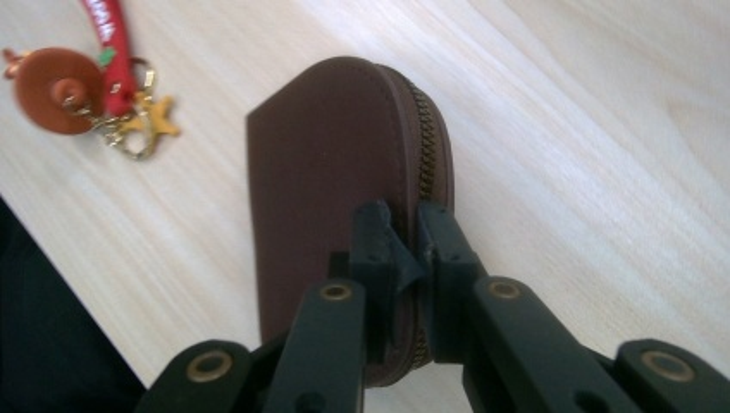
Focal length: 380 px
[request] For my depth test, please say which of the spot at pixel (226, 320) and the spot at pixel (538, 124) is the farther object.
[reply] I think the spot at pixel (226, 320).
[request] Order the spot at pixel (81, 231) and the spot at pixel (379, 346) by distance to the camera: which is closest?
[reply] That's the spot at pixel (379, 346).
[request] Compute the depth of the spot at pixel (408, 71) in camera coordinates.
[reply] I'd estimate 0.165 m.
